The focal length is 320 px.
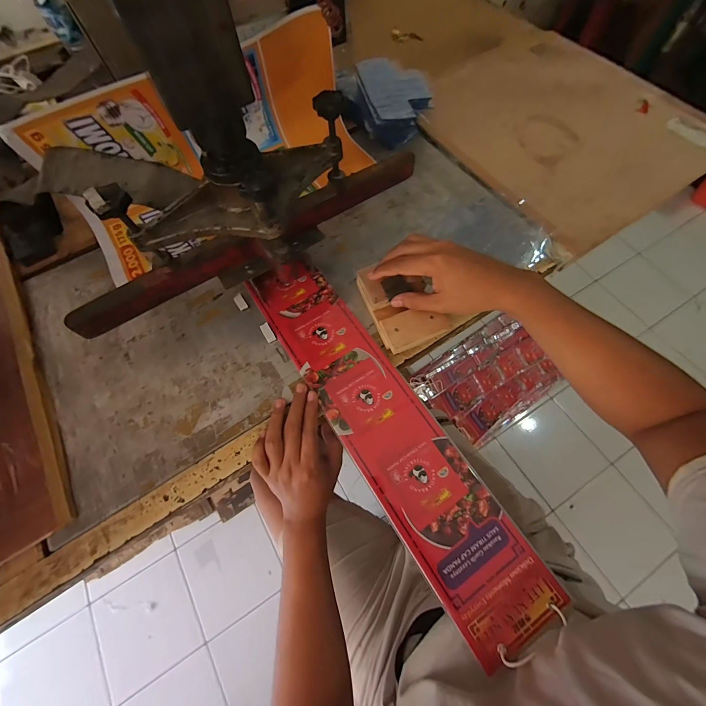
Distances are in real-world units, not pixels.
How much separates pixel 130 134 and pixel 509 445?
1402 millimetres

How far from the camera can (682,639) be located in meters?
0.22

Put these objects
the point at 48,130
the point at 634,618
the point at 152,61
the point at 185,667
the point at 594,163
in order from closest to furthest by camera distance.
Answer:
the point at 152,61
the point at 634,618
the point at 48,130
the point at 594,163
the point at 185,667

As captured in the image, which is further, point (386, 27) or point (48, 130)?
point (386, 27)

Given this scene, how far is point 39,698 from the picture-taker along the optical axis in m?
1.10

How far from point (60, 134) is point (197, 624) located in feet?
4.43

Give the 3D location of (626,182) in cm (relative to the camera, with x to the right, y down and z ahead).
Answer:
(47.0, -29.3, 54.1)

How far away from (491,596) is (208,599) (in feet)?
3.78

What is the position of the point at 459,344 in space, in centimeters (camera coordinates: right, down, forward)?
(48.4, -3.7, 143.3)

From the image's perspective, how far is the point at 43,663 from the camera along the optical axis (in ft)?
3.68

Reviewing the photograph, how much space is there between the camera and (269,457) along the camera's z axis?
368 millimetres

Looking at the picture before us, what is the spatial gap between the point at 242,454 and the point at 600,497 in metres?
1.28

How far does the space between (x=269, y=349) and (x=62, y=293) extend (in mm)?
344

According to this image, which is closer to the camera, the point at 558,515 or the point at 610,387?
the point at 610,387

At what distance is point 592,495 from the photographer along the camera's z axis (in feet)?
3.65

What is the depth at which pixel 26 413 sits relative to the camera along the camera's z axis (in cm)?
39.3

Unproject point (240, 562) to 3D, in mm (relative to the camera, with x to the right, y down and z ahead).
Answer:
(-401, 746, 1124)

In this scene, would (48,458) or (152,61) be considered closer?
(152,61)

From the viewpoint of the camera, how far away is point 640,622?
246 millimetres

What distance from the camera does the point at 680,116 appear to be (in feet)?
1.96

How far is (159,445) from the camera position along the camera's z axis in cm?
38.2

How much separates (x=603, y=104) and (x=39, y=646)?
2261mm

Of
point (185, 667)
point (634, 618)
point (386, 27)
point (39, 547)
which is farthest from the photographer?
point (185, 667)
